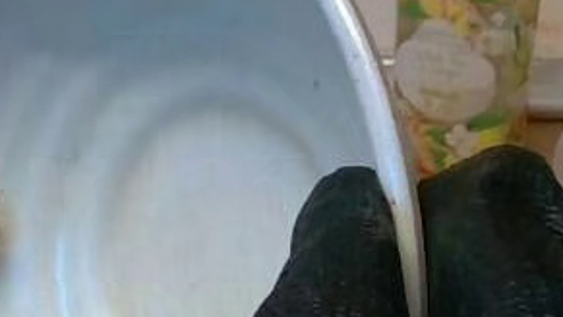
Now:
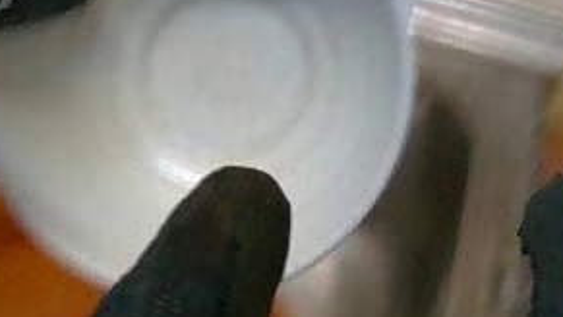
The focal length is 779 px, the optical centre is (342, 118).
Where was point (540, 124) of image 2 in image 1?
hidden
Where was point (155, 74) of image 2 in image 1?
out of view
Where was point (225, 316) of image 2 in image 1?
on the gripper
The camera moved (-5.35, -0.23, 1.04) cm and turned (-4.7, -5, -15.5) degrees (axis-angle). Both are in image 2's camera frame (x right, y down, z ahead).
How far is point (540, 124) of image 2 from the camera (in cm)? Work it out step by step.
Same point in image 1: hidden, so can't triangulate
Depth by eye ≈ 47.1 cm
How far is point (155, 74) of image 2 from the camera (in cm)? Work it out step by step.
Same point in image 1: out of view, so can't triangulate
Depth by eye ≈ 32.8 cm
